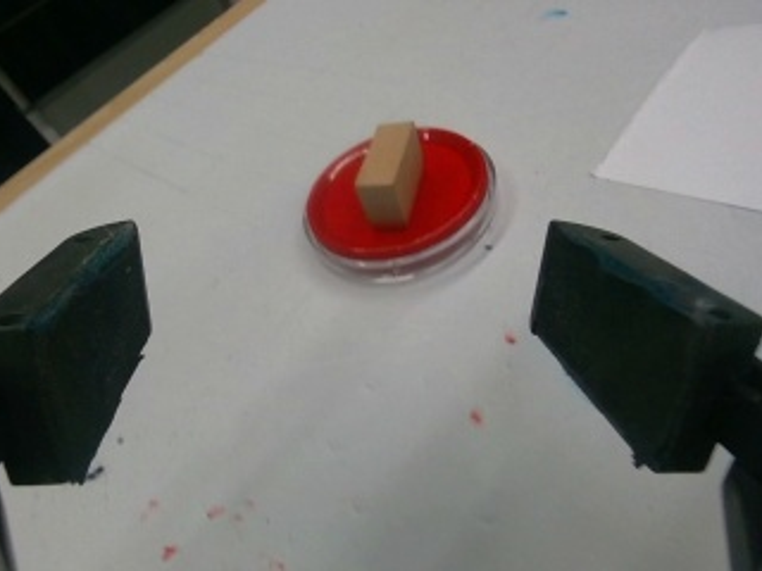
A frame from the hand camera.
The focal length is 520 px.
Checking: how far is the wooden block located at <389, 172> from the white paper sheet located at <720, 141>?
roughly 12.2 cm
